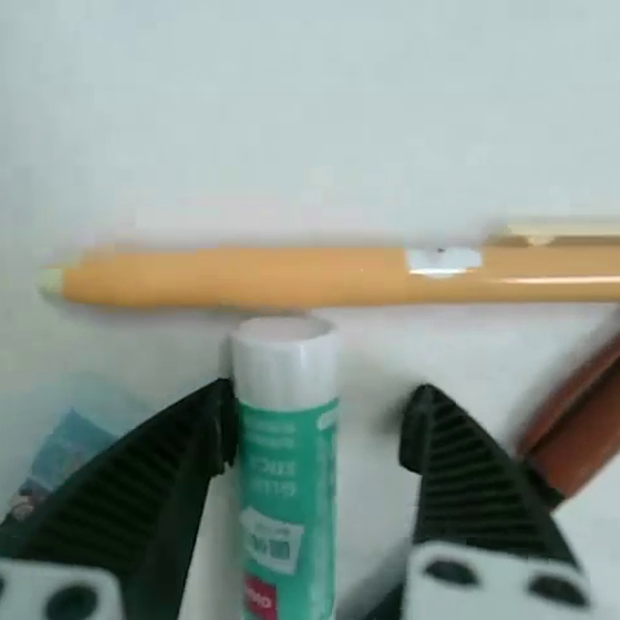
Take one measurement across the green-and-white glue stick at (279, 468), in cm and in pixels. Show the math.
True size ≈ 2.2 cm
Endpoints: (239, 469), (336, 467)
Size in the image = √((336 - 239)² + (469 - 467)²) = 97 px
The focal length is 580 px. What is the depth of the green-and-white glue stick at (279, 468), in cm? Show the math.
Distance from the camera = focal length · true size / size in the image = 580 · 2.2 / 97 = 13.2 cm
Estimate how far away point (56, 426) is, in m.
0.14
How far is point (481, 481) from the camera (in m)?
0.10
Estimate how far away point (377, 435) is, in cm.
14.4
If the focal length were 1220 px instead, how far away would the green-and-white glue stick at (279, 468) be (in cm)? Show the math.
Distance from the camera = focal length · true size / size in the image = 1220 · 2.2 / 97 = 27.7 cm
